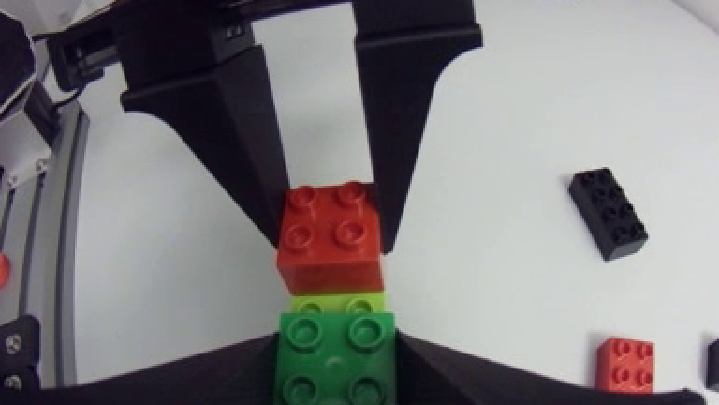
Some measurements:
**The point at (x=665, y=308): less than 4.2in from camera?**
no

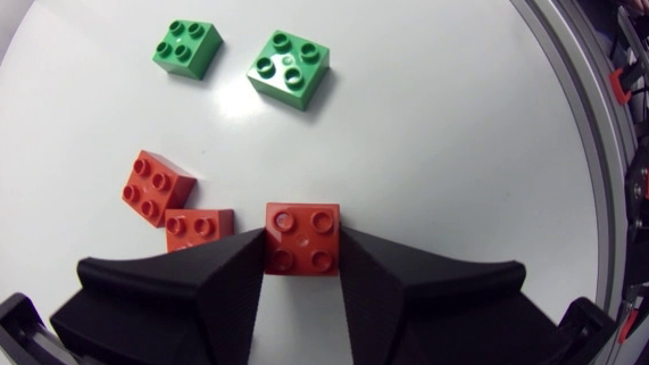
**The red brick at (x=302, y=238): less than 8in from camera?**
yes

